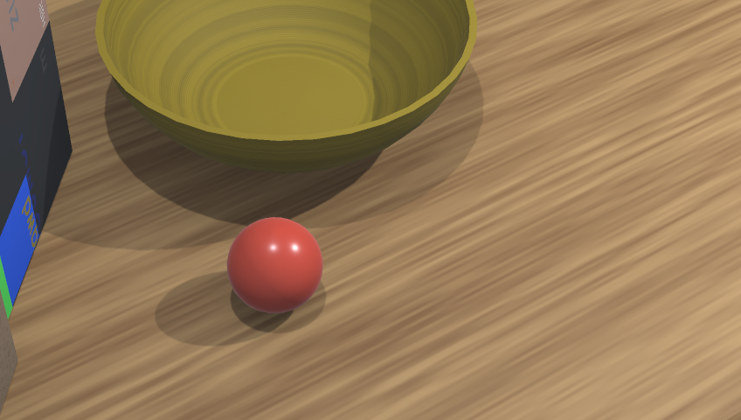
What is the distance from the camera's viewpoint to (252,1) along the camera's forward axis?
1.966ft

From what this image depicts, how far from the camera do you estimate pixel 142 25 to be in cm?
56.7

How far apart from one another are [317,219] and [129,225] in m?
0.07

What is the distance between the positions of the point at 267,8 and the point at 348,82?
0.05m

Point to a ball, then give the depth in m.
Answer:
(274, 265), 0.467 m

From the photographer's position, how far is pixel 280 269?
0.47 meters

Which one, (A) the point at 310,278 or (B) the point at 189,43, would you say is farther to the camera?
(B) the point at 189,43

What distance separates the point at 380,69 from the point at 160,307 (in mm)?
155

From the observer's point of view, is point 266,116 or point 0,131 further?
point 266,116

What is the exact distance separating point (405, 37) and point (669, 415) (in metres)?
0.21

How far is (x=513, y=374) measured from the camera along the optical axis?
0.47 meters

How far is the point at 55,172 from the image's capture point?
20.84 inches

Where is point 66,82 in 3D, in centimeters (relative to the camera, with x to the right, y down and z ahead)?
(-13.0, -5.5, 58.3)

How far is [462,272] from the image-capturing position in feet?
1.66

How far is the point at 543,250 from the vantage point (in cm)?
51.6

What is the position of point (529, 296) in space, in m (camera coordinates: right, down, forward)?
(0.058, 0.032, 0.499)

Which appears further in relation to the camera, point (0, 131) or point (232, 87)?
point (232, 87)

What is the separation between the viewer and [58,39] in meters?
0.60
